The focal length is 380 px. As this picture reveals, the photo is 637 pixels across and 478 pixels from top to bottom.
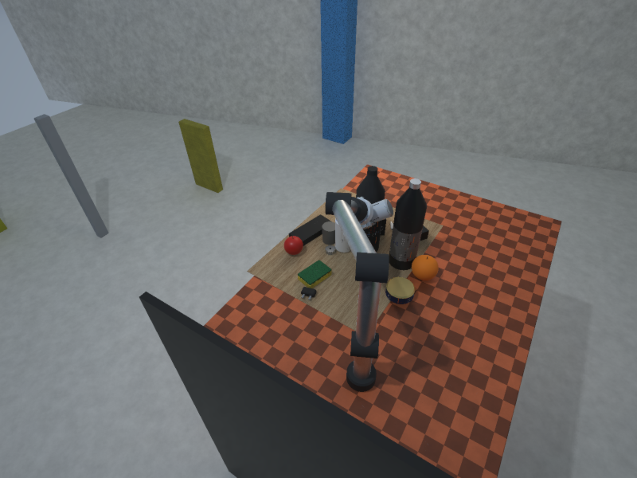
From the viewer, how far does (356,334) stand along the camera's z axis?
0.83m

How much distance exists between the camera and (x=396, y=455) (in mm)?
608

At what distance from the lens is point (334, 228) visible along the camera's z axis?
1.30 meters

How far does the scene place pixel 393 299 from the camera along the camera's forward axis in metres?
1.13

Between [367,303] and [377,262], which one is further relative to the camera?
[367,303]

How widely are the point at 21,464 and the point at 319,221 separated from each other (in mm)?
1693

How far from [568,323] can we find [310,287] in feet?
5.79

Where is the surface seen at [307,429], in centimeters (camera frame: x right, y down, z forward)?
(-2.1, 37.7, 75.8)

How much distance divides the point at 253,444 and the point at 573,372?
1700mm

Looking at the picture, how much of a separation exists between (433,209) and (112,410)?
5.744 feet

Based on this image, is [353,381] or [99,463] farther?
[99,463]

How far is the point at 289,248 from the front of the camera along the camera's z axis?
1264 millimetres

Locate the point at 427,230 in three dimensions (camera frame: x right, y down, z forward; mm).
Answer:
(380, -29, 1324)

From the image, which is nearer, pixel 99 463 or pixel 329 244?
pixel 329 244

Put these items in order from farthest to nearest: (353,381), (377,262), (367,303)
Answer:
(353,381) > (367,303) > (377,262)

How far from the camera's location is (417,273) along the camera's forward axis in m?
1.17

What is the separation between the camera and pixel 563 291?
2325 millimetres

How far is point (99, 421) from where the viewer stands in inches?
70.66

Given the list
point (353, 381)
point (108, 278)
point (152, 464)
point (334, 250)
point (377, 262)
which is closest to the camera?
point (377, 262)

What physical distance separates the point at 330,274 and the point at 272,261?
20.3 centimetres

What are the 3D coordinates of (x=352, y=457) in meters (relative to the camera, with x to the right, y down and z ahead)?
(0.063, 0.410, 0.715)

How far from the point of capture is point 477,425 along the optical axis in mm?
871

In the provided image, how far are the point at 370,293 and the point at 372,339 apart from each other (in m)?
0.14
